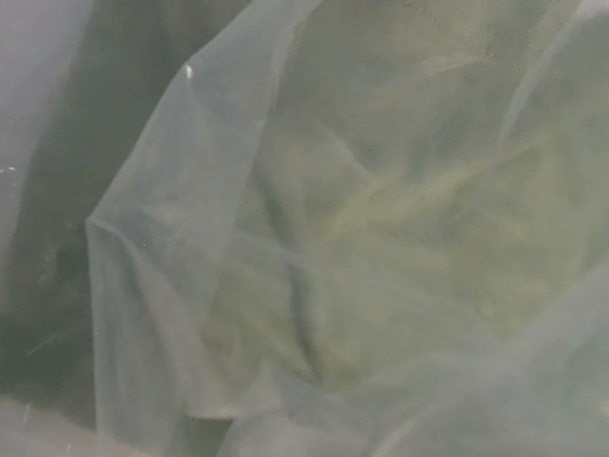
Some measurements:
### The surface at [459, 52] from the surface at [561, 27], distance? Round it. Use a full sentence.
The estimated distance from the surface at [561, 27] to the surface at [459, 52] is 0.05 m.

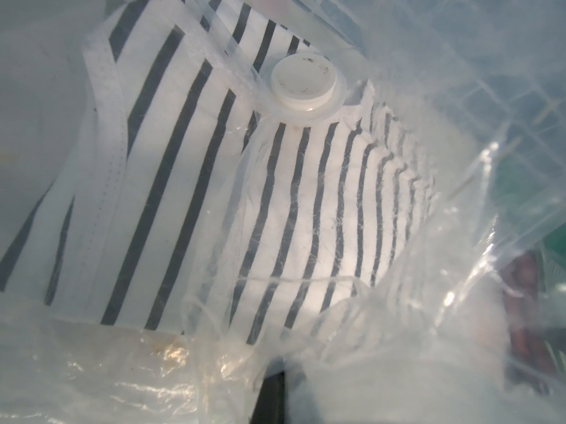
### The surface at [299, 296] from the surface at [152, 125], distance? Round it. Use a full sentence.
The estimated distance from the surface at [152, 125] to the surface at [299, 296] is 0.12 m.

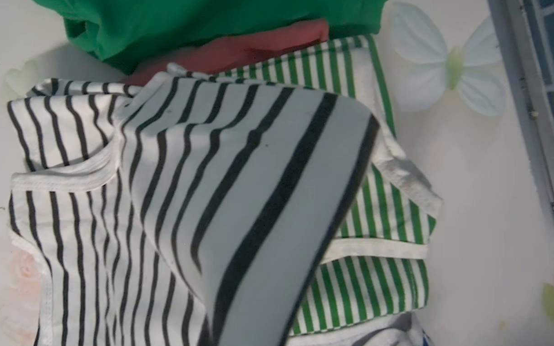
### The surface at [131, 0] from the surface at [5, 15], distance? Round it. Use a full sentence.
The estimated distance from the surface at [5, 15] to the surface at [131, 0] is 0.13 m.

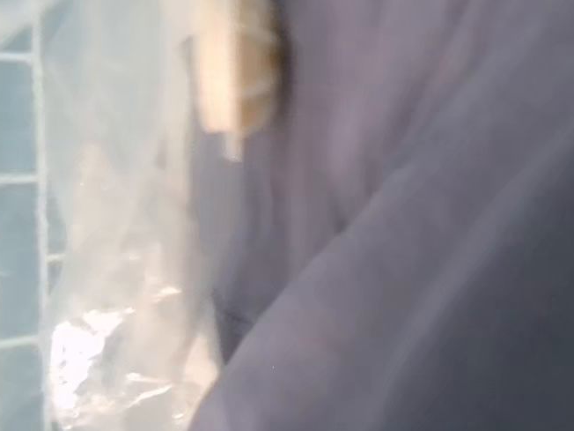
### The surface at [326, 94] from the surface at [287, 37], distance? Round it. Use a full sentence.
The estimated distance from the surface at [287, 37] to the surface at [326, 94] is 0.02 m.

